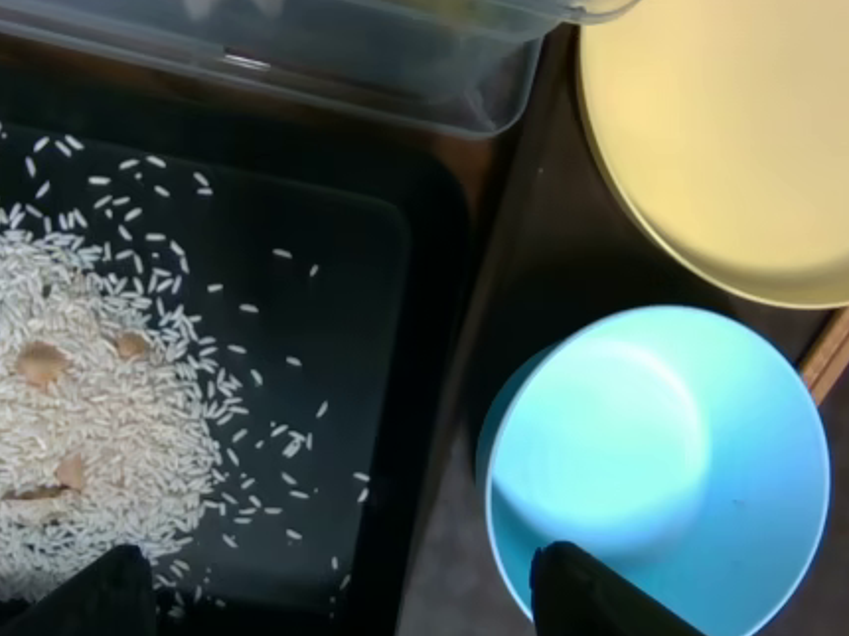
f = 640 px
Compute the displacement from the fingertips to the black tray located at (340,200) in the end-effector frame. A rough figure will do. right 0 centimetres, up 2 centimetres, forward 17 centimetres
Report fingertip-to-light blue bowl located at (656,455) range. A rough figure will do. 20 centimetres
